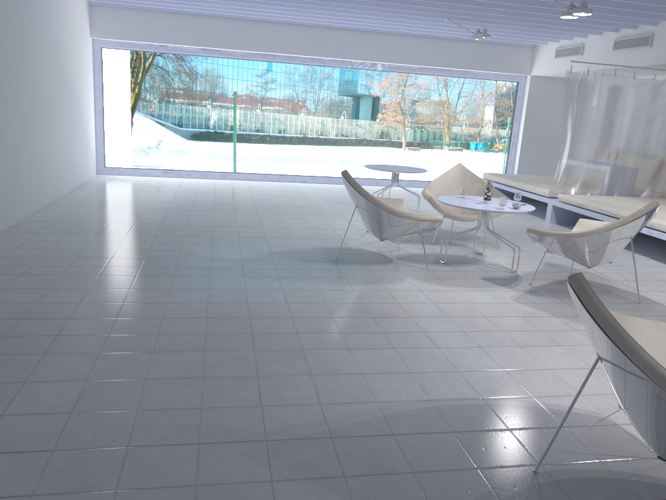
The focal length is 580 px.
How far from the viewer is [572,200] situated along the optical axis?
685 cm

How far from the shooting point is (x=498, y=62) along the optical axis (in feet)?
31.5

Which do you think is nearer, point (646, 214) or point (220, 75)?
point (646, 214)

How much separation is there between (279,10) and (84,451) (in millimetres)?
6933

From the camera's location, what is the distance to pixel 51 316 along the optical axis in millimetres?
3232

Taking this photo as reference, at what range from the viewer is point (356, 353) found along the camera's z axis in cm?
302

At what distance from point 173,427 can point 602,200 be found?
5.98 m

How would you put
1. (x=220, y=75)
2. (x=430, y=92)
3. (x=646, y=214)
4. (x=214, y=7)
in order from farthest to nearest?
(x=430, y=92) > (x=220, y=75) > (x=214, y=7) > (x=646, y=214)

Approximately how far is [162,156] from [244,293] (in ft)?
24.8

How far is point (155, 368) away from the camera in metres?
2.70

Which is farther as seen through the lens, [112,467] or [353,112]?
[353,112]

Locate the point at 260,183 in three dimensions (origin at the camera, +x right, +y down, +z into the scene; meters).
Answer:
(-1.16, -1.07, 9.25)

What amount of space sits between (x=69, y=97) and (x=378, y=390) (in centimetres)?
636

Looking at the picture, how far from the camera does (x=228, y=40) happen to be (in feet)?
28.6

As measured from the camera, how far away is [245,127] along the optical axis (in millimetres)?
10812

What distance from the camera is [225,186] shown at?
340 inches

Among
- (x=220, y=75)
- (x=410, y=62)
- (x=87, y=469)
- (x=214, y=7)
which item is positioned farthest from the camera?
(x=220, y=75)

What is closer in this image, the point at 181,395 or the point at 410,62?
the point at 181,395

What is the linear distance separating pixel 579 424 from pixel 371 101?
370 inches

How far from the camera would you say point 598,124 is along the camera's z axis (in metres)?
7.13

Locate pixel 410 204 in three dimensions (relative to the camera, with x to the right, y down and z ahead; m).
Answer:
(1.09, -0.65, 8.15)

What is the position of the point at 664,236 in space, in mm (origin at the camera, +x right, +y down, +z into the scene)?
(3109, -125, 5411)

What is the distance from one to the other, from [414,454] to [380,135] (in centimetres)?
967
